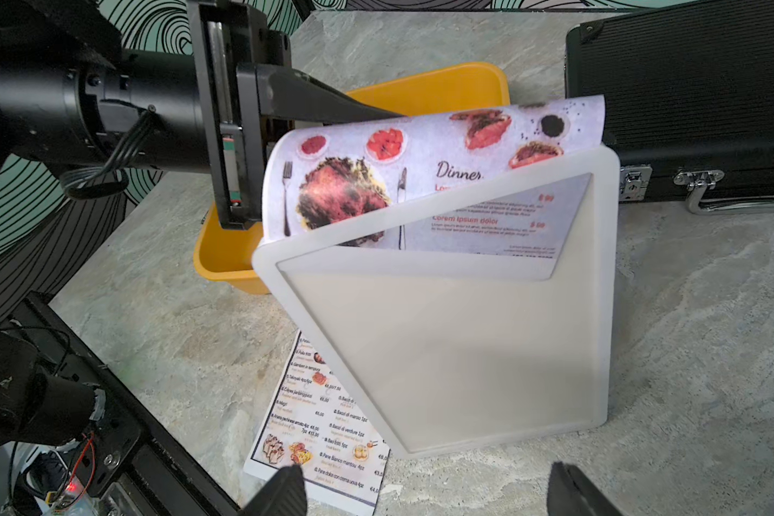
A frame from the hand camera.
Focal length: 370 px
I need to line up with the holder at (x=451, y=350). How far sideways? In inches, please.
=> 0.7 inches right.
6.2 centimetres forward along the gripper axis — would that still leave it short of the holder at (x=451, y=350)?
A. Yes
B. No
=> A
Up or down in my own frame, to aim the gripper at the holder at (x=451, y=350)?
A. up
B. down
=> B
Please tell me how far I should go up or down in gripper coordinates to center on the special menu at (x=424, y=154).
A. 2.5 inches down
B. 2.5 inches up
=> B
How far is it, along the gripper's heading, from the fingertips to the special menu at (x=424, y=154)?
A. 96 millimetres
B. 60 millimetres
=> A
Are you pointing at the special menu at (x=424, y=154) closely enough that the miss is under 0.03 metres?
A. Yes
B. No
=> B
